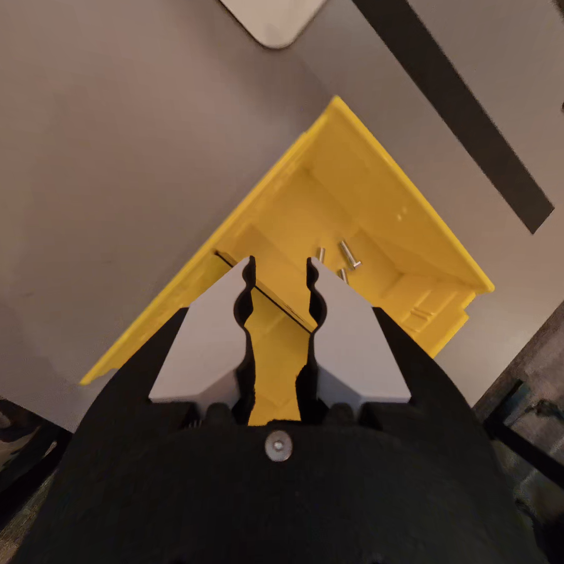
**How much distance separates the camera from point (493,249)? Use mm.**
Estimated at 325 mm.

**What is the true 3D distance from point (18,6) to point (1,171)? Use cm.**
~14.6 cm

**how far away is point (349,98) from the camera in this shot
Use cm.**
It's roughly 26.8 cm from the lens.

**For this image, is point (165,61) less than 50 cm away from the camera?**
yes

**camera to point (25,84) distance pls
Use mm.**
Close to 223 mm.

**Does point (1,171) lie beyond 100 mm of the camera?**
yes

